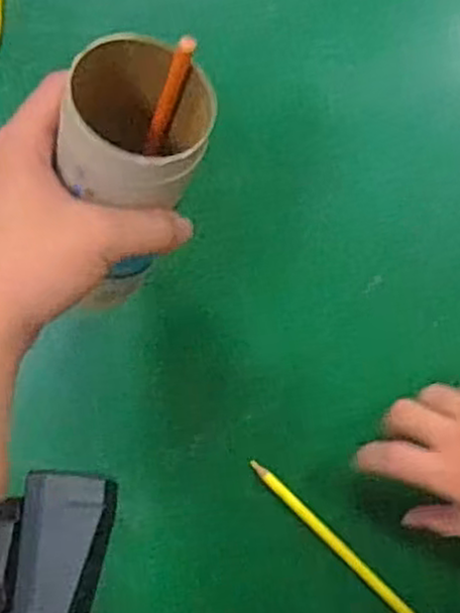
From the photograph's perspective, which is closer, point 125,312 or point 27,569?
point 27,569

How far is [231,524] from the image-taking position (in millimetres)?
551

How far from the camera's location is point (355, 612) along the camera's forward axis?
0.54 m

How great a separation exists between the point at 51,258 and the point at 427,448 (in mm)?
268

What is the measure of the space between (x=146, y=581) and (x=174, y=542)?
33mm

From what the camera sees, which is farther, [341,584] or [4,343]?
[341,584]

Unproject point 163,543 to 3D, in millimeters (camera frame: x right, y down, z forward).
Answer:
(-48, 173, 541)

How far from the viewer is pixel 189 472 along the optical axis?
1.811ft

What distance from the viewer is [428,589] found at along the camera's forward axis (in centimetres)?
54.9

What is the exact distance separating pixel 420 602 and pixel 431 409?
0.551 ft

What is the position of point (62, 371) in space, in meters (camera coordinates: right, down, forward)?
(-0.119, 0.046, 0.528)

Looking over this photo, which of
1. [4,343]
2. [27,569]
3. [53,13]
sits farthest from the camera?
[53,13]

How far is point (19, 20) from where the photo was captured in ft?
1.74

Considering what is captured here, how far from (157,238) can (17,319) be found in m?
0.07

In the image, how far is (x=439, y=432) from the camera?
0.47 metres

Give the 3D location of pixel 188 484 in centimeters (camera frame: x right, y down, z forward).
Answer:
(-3.1, 13.2, 55.1)

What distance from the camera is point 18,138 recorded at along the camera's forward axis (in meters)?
0.33

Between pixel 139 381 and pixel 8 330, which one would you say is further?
pixel 139 381

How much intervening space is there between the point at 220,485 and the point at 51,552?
297 millimetres

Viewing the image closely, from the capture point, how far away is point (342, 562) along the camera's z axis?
54.3cm

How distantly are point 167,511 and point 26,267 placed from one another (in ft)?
0.95

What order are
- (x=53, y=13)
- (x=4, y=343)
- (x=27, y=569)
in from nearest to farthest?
(x=27, y=569) → (x=4, y=343) → (x=53, y=13)

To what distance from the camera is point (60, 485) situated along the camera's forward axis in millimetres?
277
